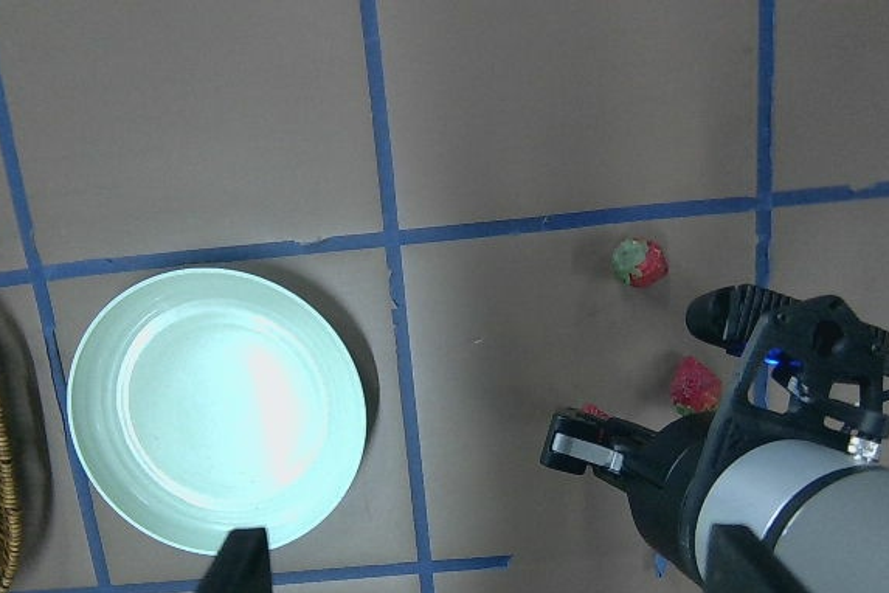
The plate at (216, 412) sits 37.2 cm from the gripper's fingertips.
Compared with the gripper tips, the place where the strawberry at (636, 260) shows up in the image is higher.
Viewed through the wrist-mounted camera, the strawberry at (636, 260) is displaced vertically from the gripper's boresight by 4.5 cm up.
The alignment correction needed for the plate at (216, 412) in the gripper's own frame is 16.7 cm left and 5.9 cm down.
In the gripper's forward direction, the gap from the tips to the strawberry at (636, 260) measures 30.3 cm.
